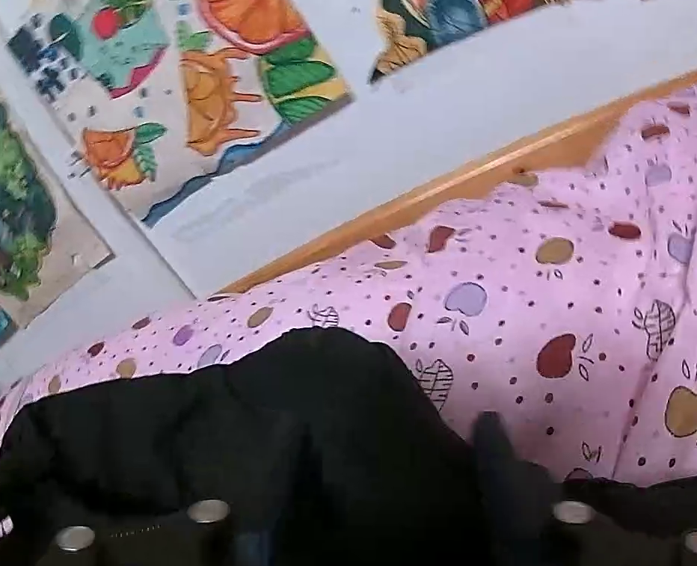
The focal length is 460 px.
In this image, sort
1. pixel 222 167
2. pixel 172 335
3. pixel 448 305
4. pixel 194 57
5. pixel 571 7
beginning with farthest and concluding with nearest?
pixel 222 167 → pixel 194 57 → pixel 571 7 → pixel 172 335 → pixel 448 305

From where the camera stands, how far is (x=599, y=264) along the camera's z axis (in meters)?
0.142

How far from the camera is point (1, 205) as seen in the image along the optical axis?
0.441 meters

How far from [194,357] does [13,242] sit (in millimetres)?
441

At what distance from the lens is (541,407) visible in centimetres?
11.9

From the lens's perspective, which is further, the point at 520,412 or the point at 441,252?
the point at 441,252

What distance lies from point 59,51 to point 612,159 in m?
0.479

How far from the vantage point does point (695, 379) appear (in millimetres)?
93

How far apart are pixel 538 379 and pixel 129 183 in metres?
0.427

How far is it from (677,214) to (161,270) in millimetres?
466

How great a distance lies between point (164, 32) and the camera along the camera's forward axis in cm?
34.4

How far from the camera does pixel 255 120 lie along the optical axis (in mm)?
385

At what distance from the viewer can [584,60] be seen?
324 mm

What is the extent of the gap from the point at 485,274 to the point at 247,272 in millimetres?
333

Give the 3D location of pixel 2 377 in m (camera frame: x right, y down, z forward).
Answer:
(-0.590, 0.150, 0.605)

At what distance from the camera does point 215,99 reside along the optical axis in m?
0.376

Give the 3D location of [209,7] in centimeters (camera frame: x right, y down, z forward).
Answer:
(-12.3, -23.6, 33.2)

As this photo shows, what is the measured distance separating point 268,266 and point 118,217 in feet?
0.569

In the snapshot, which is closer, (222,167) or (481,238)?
(481,238)

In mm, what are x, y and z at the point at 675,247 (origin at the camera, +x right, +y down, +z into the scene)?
(110, -13, 127)

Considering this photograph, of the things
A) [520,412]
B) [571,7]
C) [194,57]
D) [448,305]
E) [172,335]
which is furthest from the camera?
[194,57]

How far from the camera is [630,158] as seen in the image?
0.181 m

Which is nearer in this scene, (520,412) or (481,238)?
(520,412)
